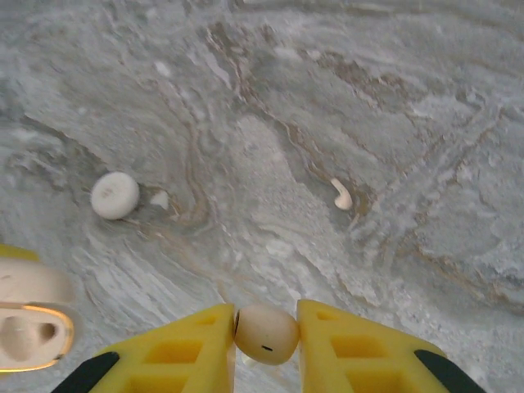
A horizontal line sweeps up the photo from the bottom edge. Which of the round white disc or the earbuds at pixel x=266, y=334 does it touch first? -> the earbuds
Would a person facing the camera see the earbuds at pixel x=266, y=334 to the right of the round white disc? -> no
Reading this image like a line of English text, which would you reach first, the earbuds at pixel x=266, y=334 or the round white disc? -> the round white disc
